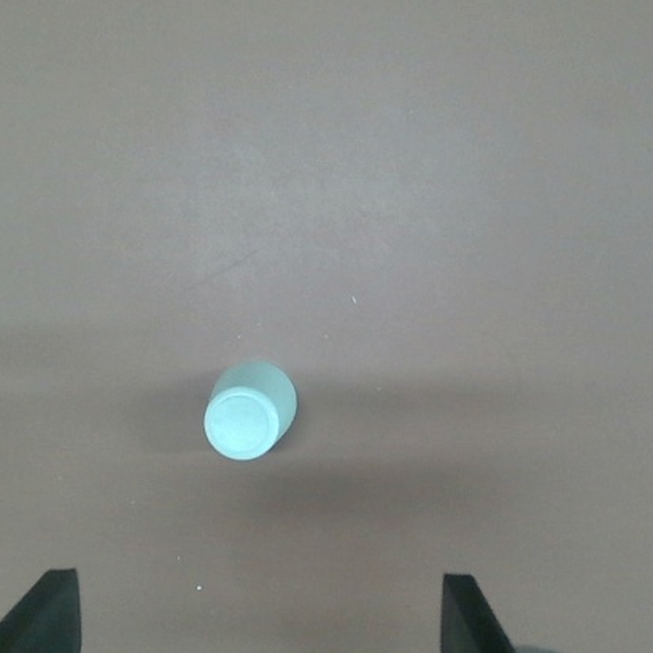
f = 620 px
- Robot, how far forward along the gripper's pointing direction is the light blue cup at <251, 409> from your fingertips? Use a full sentence.
- The axial distance from the jaws to the light blue cup at <251, 409> is 11.6 inches.
- What side-to-side motion aligns the claw with the light blue cup at <251, 409>? Use a full sentence.
- The arm's lateral step to align the jaws with the light blue cup at <251, 409> is 1.1 inches to the left.
